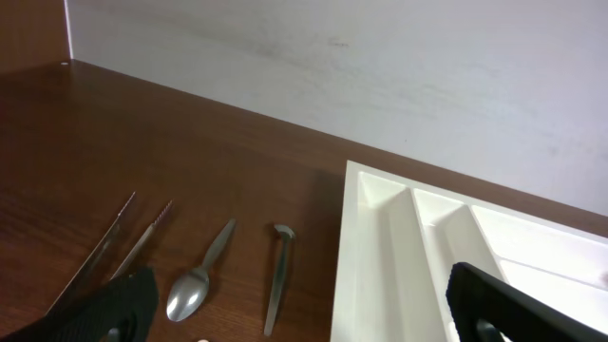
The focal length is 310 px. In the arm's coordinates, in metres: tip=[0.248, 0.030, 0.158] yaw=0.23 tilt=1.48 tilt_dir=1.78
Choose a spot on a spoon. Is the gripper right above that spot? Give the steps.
Spoon: at (191, 286)
Going straight down, the gripper lands: below the picture
Offset right in the picture ≈ -0.058 m
Offset up in the picture ≈ 0.105 m
Picture right, in the arm's axes = (cos(yaw), sin(yaw)) = (cos(0.23), sin(0.23)) = (0.974, 0.228)
Picture up, in the arm's axes = (-sin(yaw), cos(yaw)) = (-0.228, 0.974)
Move = offset right · picture right + offset up · picture up = -0.058 · (0.974, 0.228) + 0.105 · (-0.228, 0.974) = (-0.080, 0.089) m
New position = tip + move = (0.248, 0.030) + (-0.080, 0.089) = (0.168, 0.119) m
Length of the move = √((-0.080)² + 0.089²) = 0.120 m
Lined up (within 0.02 m)? 0.120 ≥ 0.02, so no
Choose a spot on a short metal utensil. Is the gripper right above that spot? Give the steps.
Short metal utensil: at (288, 236)
Going straight down, the gripper lands: below the picture
Offset right in the picture ≈ 0.023 m
Offset up in the picture ≈ 0.197 m
Picture right, in the arm's axes = (cos(yaw), sin(yaw)) = (cos(0.23), sin(0.23)) = (0.974, 0.228)
Picture up, in the arm's axes = (-sin(yaw), cos(yaw)) = (-0.228, 0.974)
Move = offset right · picture right + offset up · picture up = 0.023 · (0.974, 0.228) + 0.197 · (-0.228, 0.974) = (-0.023, 0.197) m
New position = tip + move = (0.248, 0.030) + (-0.023, 0.197) = (0.225, 0.227) m
Length of the move = √((-0.023)² + 0.197²) = 0.198 m
Lined up (within 0.02 m)? 0.198 ≥ 0.02, so no
